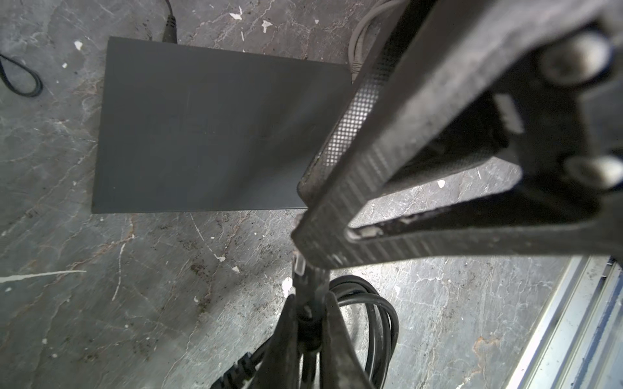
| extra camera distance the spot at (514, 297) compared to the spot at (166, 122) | 2.7 inches. |
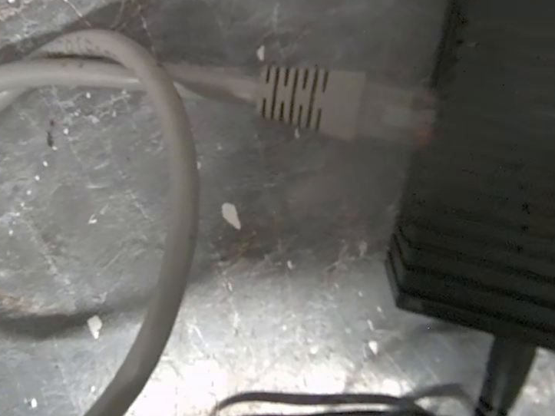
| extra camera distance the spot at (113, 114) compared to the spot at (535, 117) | 1.6 inches. |
